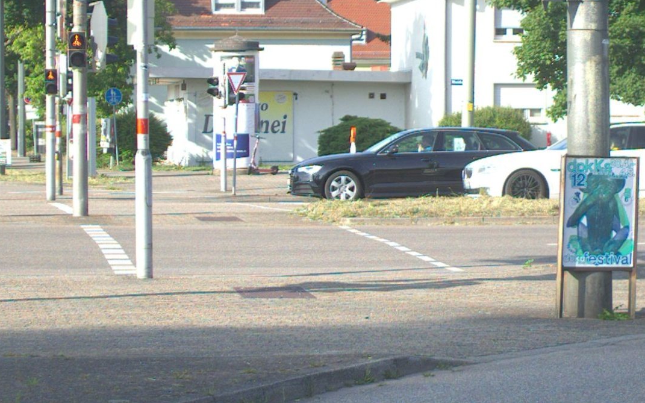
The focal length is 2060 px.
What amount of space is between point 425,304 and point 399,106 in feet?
196

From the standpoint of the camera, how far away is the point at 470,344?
46.2 feet

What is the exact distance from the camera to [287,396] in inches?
439

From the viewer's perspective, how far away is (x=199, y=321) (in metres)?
15.6

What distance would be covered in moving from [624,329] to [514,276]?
5.32 m

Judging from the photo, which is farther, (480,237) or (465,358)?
(480,237)

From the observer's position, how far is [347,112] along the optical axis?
7688 centimetres

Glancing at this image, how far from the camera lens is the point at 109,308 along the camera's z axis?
16718 millimetres

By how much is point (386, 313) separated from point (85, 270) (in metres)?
5.92

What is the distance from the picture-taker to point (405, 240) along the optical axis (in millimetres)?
25771

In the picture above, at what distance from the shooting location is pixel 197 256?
76.4ft

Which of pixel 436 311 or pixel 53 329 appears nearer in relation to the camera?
pixel 53 329

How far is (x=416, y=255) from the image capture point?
23760mm

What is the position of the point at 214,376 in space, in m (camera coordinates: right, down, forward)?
(-0.60, 0.96, 11.45)

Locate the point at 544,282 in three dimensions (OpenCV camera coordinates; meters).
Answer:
(2.13, 0.77, 19.80)

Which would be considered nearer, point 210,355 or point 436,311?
point 210,355

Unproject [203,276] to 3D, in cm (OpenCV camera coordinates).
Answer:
(-120, 76, 2092)

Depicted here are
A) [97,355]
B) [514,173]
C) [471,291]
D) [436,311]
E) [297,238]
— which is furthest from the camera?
[514,173]

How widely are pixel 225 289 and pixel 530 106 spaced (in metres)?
53.4

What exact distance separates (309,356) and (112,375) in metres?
2.04

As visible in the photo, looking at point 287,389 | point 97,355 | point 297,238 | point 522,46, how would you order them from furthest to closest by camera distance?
point 522,46 > point 297,238 > point 97,355 > point 287,389

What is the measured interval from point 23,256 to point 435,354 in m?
10.3

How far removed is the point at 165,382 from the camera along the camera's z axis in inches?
441
